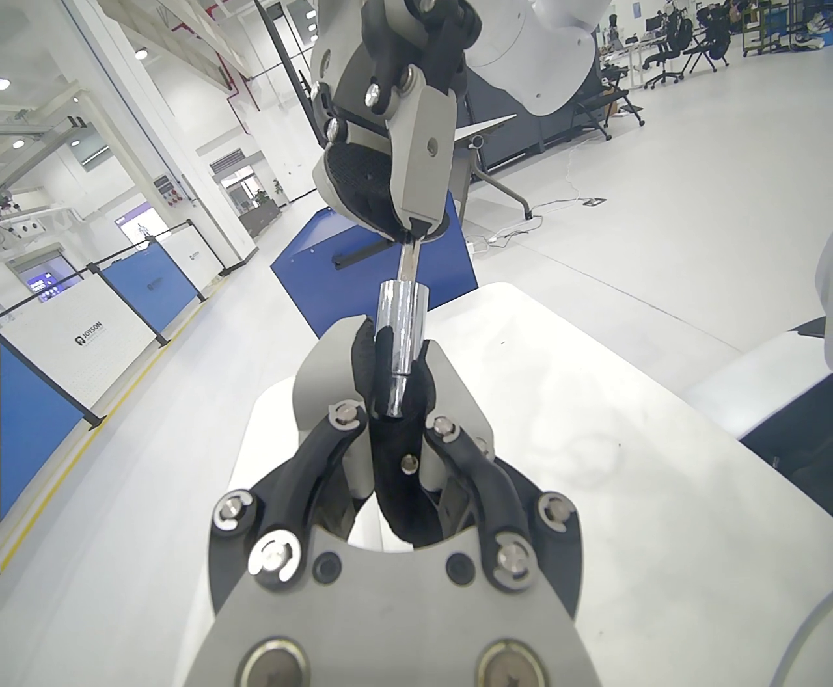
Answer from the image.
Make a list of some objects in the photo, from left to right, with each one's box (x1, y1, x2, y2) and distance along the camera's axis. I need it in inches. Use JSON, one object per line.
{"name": "white partition panel", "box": [2, 275, 155, 407], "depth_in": 115.1}
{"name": "blue partition panel", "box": [102, 243, 197, 332], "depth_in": 157.9}
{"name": "white partition panel", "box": [160, 226, 223, 291], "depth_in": 198.0}
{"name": "blue partition panel", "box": [271, 194, 478, 337], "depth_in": 27.6}
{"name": "black office chair", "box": [567, 61, 645, 141], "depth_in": 132.4}

